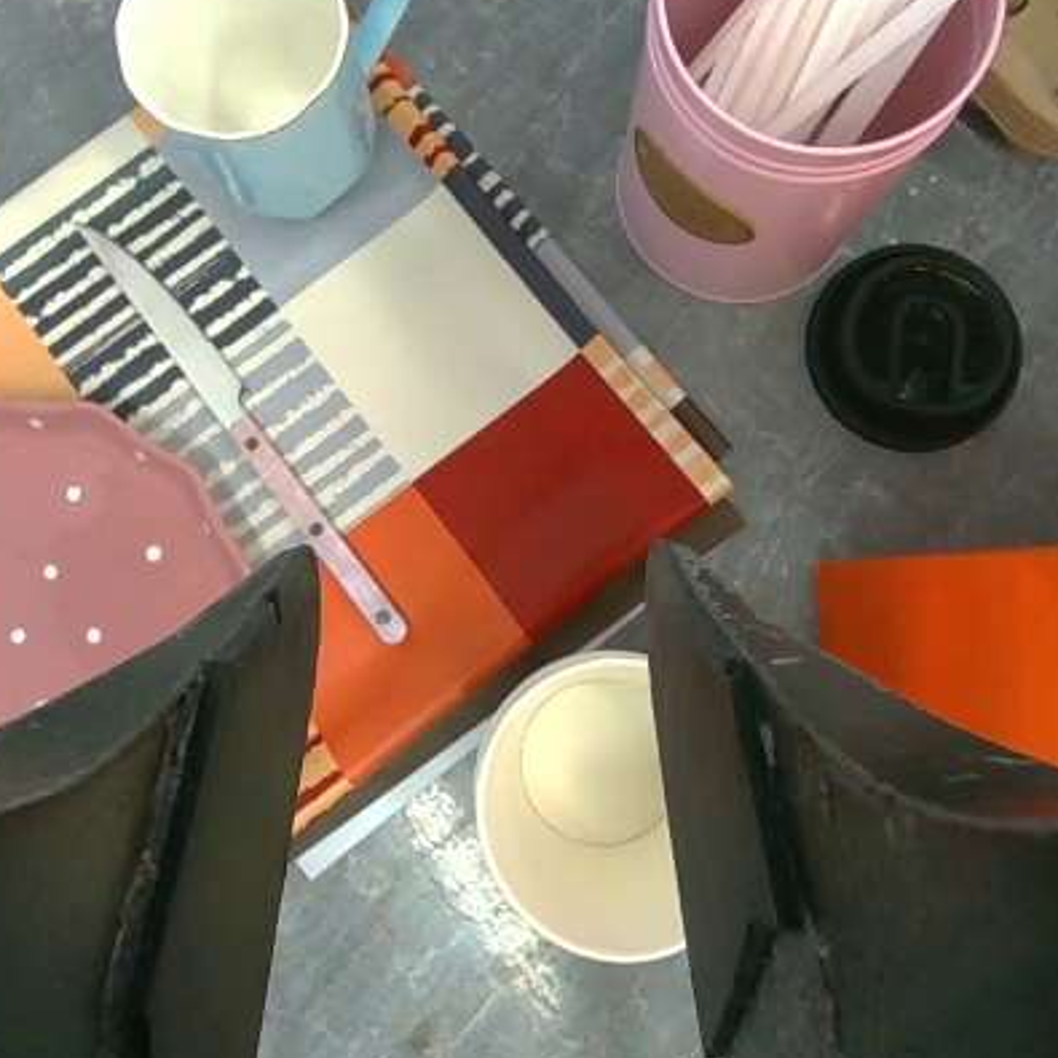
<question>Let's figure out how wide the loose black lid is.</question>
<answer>9.0 cm</answer>
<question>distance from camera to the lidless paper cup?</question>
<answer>39.6 cm</answer>
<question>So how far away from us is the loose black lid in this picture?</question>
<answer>43.4 cm</answer>
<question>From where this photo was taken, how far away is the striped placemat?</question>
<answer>44.9 cm</answer>
